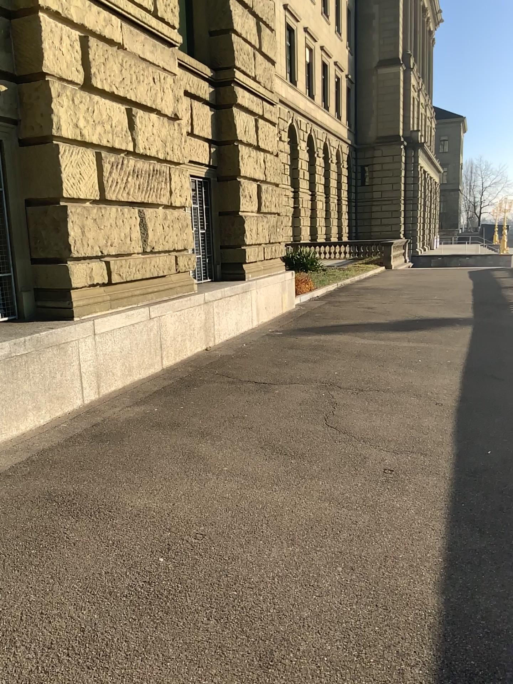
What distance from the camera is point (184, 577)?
2465 mm

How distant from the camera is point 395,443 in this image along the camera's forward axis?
4.00 m

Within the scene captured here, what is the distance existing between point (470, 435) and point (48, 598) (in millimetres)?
2999

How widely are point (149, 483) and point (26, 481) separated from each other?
0.75m

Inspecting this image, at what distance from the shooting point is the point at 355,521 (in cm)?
295

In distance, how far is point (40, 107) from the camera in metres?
4.75

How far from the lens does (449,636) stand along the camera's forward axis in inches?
83.9

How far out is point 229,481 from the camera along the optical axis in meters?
3.42

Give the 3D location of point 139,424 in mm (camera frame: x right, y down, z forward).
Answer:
(-904, 702, 4398)

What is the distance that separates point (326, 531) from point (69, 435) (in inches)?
86.3

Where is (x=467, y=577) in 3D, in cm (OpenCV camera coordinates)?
(93, 107, 249)

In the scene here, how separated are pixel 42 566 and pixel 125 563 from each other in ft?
1.22

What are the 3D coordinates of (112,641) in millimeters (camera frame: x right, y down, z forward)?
(-527, 1129, 2084)

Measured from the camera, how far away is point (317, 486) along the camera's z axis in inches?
132

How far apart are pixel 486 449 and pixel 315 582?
6.10 ft

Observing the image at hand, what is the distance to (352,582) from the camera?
2.44m

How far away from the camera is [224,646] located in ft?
6.82

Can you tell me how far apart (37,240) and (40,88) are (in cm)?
126
